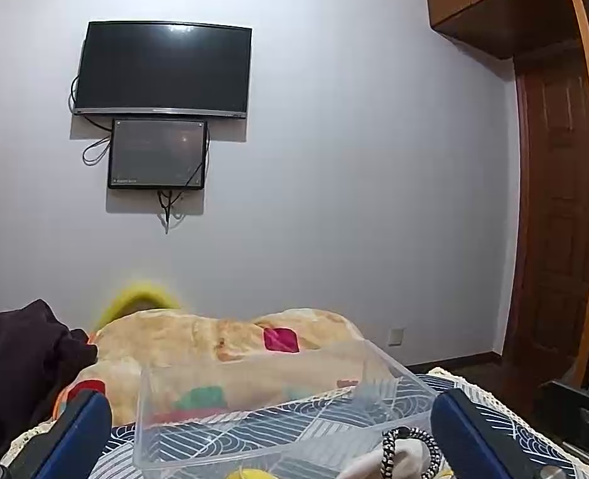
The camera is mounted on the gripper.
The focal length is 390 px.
Estimate the distance from the camera to pixel column 527, row 183. -> approx. 2.13m
Compared with pixel column 398, row 156, is pixel column 32, row 72 closer to the camera? (Y/N) -> Y
Which sits further from the lens, pixel column 50, row 93 or pixel column 551, row 197? -> pixel column 551, row 197
Could you check if pixel column 278, row 129 is closer to the camera than 1m? (Y/N) -> N
Depth reading at pixel column 5, row 31? -> approx. 1.22m
Estimate the real-world distance between pixel column 5, row 31 and pixel column 551, row 197. -> approx. 3.02m
